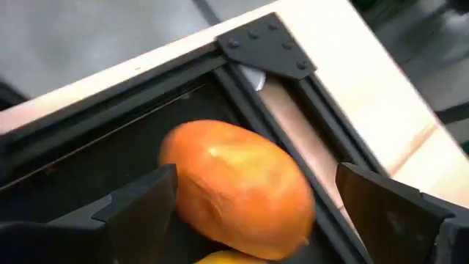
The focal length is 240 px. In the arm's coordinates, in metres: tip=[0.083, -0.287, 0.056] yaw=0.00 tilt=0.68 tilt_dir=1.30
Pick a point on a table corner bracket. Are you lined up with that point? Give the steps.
Table corner bracket: pixel (265, 45)
Going straight down, the gripper lands at: (262, 172)
Gap right in the picture ≈ 0.022 m
Gap up in the picture ≈ 0.112 m
Picture right, in the arm's axes = (cos(yaw), sin(yaw)) = (cos(0.00), sin(0.00)) = (1.000, 0.000)
Picture up, in the arm's axes = (-sin(yaw), cos(yaw)) = (0.000, 1.000)
Move = gap right × picture right + gap up × picture up = 0.022 × (1.000, 0.000) + 0.112 × (0.000, 1.000) = (0.022, 0.112) m
Goal = tip + move = (0.083, -0.287) + (0.022, 0.112) = (0.105, -0.175) m
Length of the move = √(0.022² + 0.112²) = 0.114 m
Lined up (within 0.02 m)? 0.114 ≥ 0.02, so no
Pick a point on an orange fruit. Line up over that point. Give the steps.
Orange fruit: pixel (236, 188)
Going straight down, the gripper lands at: (262, 172)
Gap right in the picture ≈ -0.012 m
Gap up in the picture ≈ -0.007 m
Picture right, in the arm's axes = (cos(yaw), sin(yaw)) = (cos(0.00), sin(0.00)) = (1.000, 0.000)
Picture up, in the arm's axes = (-sin(yaw), cos(yaw)) = (0.000, 1.000)
Move = gap right × picture right + gap up × picture up = -0.012 × (1.000, 0.000) + (-0.007) × (0.000, 1.000) = (-0.012, -0.007) m
Goal = tip + move = (0.083, -0.287) + (-0.012, -0.007) = (0.071, -0.294) m
Length of the move = √((-0.012)² + (-0.007)²) = 0.014 m
Lined up already (within 0.02 m)? 0.014 < 0.02, so yes
